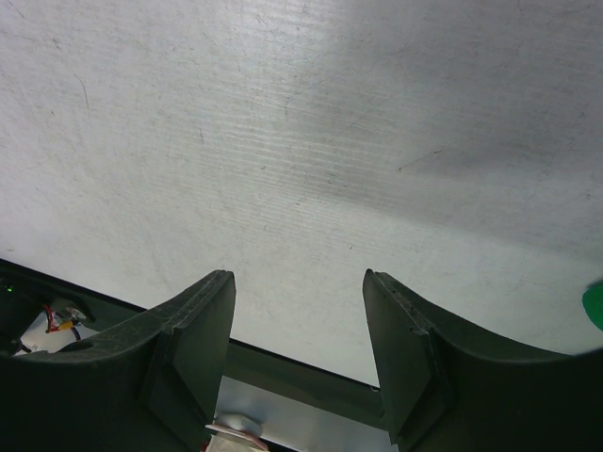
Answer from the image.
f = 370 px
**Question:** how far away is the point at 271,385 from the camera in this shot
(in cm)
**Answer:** 50.0 cm

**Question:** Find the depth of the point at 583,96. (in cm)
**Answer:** 12.4 cm

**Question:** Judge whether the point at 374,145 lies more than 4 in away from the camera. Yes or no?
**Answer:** yes

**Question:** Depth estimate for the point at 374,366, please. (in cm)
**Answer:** 34.7 cm

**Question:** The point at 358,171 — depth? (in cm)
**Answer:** 17.9 cm

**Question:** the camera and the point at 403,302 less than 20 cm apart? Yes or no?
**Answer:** yes

